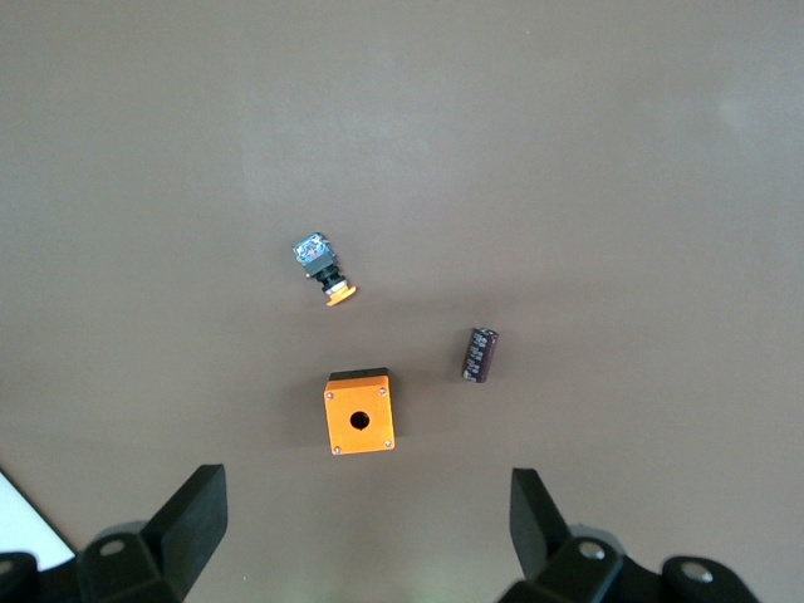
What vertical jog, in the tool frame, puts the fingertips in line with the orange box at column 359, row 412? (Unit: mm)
109 millimetres down
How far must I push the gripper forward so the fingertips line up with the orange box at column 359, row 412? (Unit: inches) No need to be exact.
around 15 inches
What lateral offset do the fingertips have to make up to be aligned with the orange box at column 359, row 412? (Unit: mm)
37 millimetres to the left
